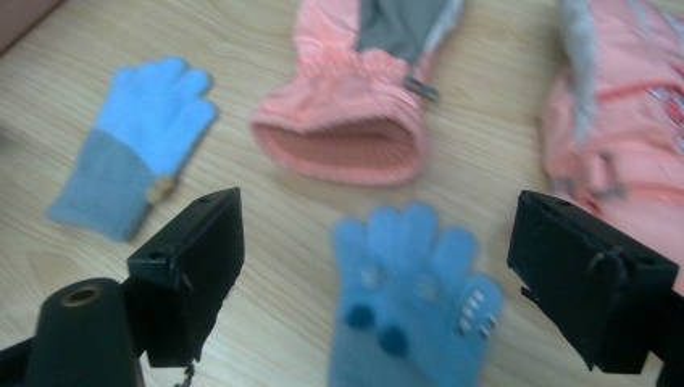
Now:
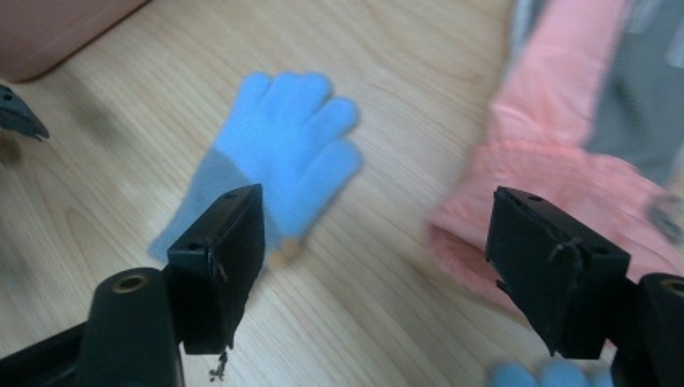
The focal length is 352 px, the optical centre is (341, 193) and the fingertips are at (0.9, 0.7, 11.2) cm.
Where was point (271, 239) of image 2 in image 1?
[149, 181]
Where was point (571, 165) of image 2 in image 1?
[347, 61]
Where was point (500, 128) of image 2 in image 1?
[299, 51]
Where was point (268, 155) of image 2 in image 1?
[139, 123]
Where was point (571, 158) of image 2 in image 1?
[346, 58]
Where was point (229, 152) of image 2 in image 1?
[107, 128]
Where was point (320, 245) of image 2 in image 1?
[191, 179]
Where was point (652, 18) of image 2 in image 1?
out of view
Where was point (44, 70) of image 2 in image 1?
out of view
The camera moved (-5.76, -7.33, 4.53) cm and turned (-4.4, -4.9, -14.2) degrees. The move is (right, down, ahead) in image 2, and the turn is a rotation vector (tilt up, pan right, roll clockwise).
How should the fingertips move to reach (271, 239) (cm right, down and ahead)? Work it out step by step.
In image 1: (149, 181)
Lens distortion: small
Without the rotation = (149, 181) rotated by (4.4, 4.9, 14.2) degrees = (196, 113)
Shift in y = 113 - 239 = -126 px
Pixels from centre = 113 - 193 = -80 px
Depth = (focal length * move down - pixels from centre * move ahead) / shift = (352 * (-7.33) - (-80) * 4.53) / (-126) = (-2580.16 - (-362.4)) / (-126) = -2217.76 / (-126) = 17.6 cm
Right of the camera = (x - centre x) * depth / focal length = (271 - 341) * 17.6 / 352 = -3.5 cm
Down from the camera = (y - centre y) * depth / focal length = (239 - 193) * 17.6 / 352 = 2.3 cm
From the fingertips = (right, down, depth) - fingertips = (-3.5, 2.3, 17.6) - (0.9, 0.7, 11.2) = (-4.4, 1.6, 6.4) cm
Would the fingertips close on that exact spot? no
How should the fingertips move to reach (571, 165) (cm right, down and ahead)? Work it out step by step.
In image 1: (347, 61)
Lens distortion: small
Without the rotation = (347, 61) rotated by (4.4, 4.9, 14.2) degrees = (415, 38)
Shift in x = 415 - 571 = -156 px
Pixels from centre = 415 - 341 = 74 px
Depth = (focal length * move right - pixels from centre * move ahead) / shift = (352 * (-5.76) - 74 * 4.53) / (-156) = (-2027.52 - 335.22) / (-156) = -2362.74 / (-156) = 15.1 cm
Right of the camera = (x - centre x) * depth / focal length = (571 - 341) * 15.1 / 352 = 9.9 cm
Down from the camera = (y - centre y) * depth / focal length = (165 - 193) * 15.1 / 352 = -1.2 cm
From the fingertips = (right, down, depth) - fingertips = (9.9, -1.2, 15.1) - (0.9, 0.7, 11.2) = (9.0, -1.9, 3.9) cm
Would the fingertips close on that exact spot? no
